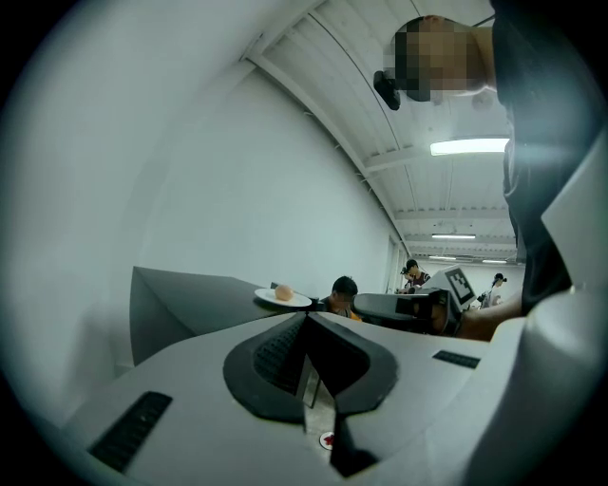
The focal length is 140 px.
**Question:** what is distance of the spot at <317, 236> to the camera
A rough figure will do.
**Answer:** about 142 cm

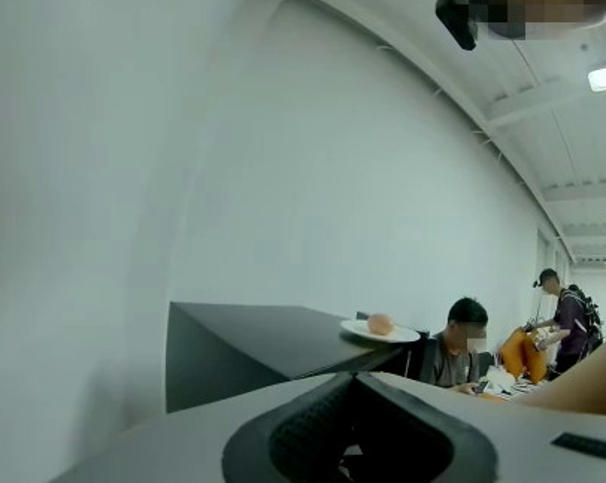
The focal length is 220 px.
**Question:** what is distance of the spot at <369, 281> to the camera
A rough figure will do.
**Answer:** about 113 cm

